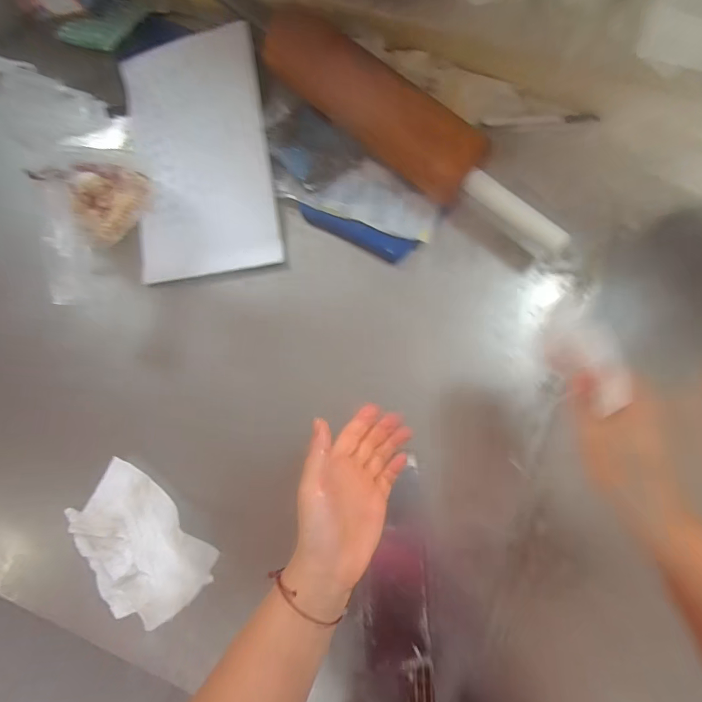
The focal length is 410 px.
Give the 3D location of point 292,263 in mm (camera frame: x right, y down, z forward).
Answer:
(-71, -106, 493)

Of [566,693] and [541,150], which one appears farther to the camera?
[541,150]

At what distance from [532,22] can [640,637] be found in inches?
25.12

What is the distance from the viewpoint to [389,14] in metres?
0.46

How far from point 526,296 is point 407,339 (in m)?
0.15

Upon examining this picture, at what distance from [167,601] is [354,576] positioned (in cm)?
27.2

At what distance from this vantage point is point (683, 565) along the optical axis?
280mm

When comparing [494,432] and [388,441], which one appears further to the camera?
[494,432]

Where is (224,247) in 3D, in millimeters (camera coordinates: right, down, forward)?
(-150, -123, 487)

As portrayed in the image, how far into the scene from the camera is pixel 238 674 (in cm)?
27.9

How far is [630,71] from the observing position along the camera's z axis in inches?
16.96

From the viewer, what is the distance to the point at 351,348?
0.49 metres

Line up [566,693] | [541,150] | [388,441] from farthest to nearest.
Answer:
1. [541,150]
2. [566,693]
3. [388,441]

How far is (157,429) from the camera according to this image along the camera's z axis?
466 mm

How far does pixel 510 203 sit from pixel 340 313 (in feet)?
0.73

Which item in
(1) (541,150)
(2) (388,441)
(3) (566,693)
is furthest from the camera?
(1) (541,150)

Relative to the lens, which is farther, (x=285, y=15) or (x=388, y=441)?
(x=285, y=15)

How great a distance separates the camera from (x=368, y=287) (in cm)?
48.2

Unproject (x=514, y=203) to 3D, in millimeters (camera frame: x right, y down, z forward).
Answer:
(176, -159, 442)

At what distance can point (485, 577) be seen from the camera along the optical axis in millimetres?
446

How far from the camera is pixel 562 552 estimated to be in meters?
0.44

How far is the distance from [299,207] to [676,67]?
16.19 inches

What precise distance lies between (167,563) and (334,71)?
0.57m
